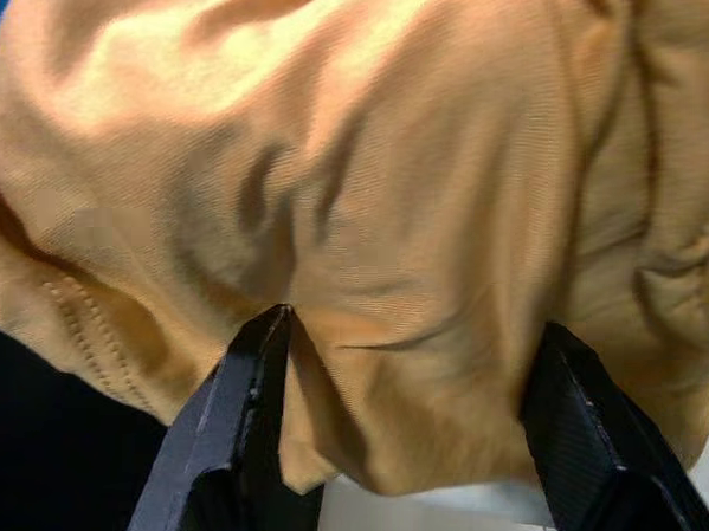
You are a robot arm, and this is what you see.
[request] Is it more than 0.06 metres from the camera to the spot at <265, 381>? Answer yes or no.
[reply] Yes
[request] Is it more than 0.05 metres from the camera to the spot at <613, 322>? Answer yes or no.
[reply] Yes
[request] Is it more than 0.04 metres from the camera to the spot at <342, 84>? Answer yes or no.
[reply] Yes
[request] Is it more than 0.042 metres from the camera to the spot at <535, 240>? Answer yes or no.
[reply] Yes
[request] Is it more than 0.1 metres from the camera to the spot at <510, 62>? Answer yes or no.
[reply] No
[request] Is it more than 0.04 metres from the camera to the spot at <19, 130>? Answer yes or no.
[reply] Yes
